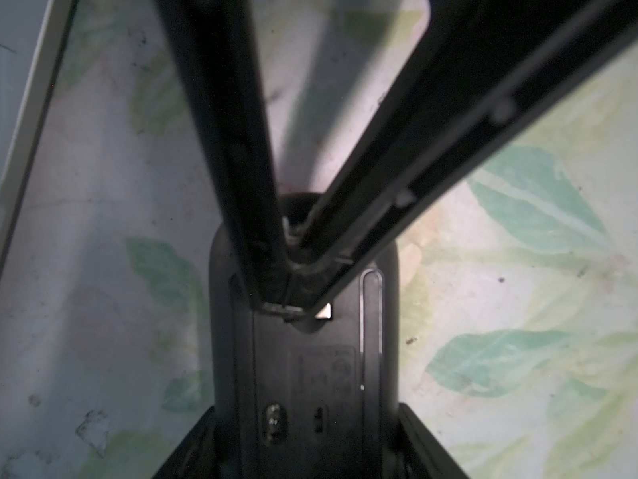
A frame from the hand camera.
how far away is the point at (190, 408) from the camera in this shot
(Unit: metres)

0.092

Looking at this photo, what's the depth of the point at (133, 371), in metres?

0.091

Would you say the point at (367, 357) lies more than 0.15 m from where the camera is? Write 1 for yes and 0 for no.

0

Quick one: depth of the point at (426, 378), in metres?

0.094

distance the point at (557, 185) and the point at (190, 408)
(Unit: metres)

0.146

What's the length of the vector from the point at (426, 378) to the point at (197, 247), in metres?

0.091

